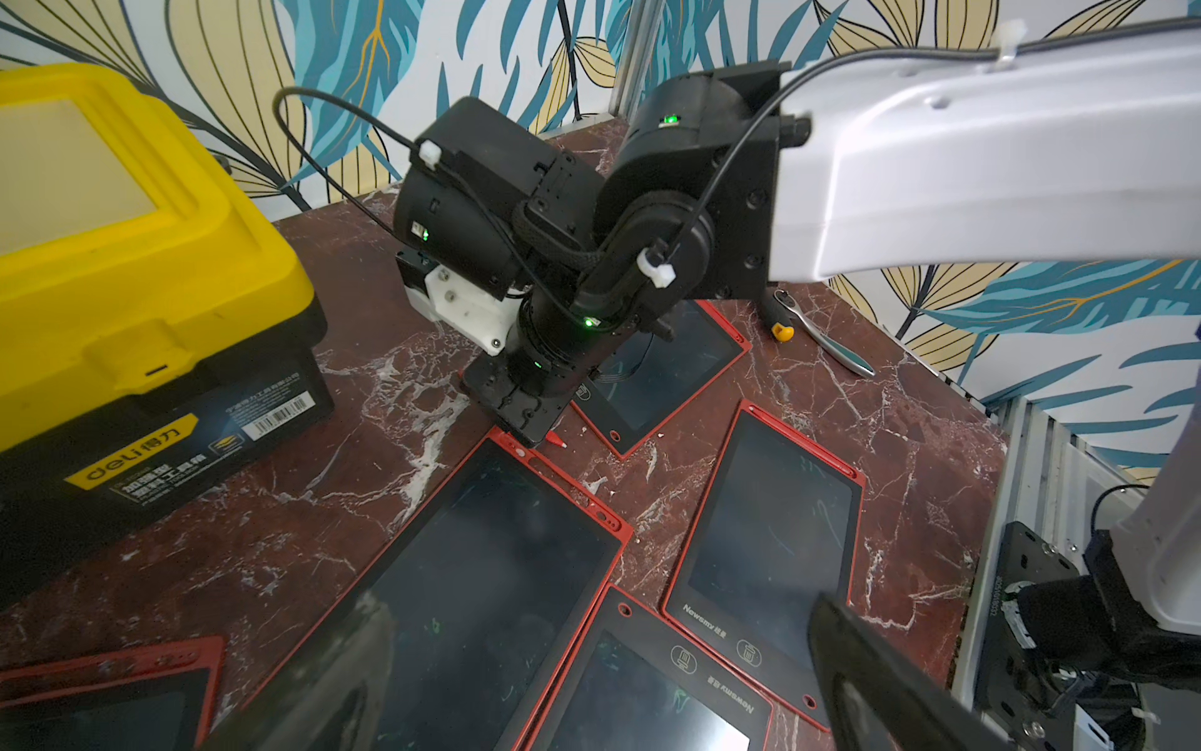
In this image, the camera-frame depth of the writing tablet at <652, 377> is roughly 43 cm.
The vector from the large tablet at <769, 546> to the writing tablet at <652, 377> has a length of 18 cm.
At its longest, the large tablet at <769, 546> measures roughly 22 cm.
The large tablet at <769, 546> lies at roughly 37 cm from the camera.
